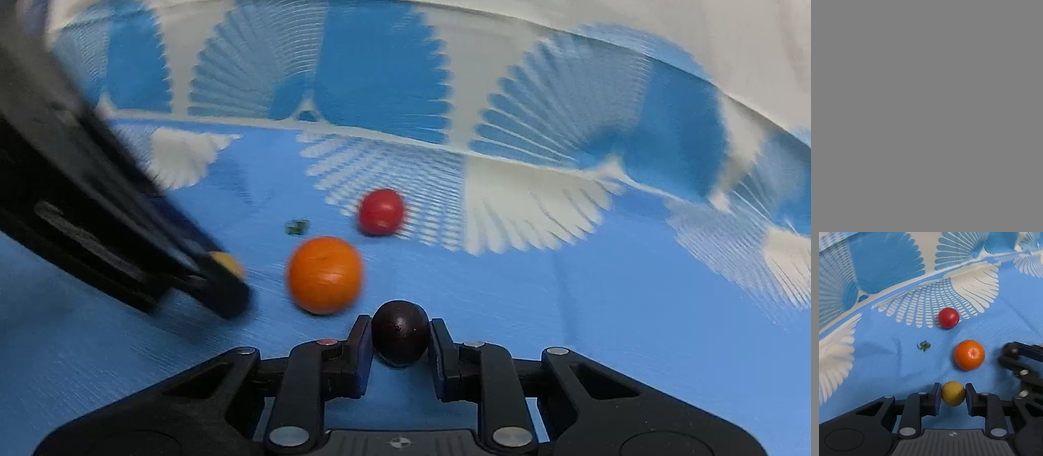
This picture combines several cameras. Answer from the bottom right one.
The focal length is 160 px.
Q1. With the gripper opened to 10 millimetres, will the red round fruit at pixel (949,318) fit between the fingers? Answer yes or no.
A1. No

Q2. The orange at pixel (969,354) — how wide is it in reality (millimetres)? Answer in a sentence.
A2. The span of the orange at pixel (969,354) from edge to edge is 41 millimetres.

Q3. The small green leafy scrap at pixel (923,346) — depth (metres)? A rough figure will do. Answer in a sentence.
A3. The distance between the lens and the small green leafy scrap at pixel (923,346) is 0.22 metres.

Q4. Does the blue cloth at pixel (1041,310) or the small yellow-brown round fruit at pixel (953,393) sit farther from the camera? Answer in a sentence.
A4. Comparing how far the blue cloth at pixel (1041,310) and the small yellow-brown round fruit at pixel (953,393) are from the camera, the farther is the blue cloth.

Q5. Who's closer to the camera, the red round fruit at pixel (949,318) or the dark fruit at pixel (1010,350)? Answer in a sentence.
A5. In this photo, of the red round fruit at pixel (949,318) and the dark fruit at pixel (1010,350), the one closer to the camera is the dark fruit.

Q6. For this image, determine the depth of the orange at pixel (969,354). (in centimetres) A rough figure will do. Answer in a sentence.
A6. From the lens, the orange at pixel (969,354) is about 19 centimetres away.

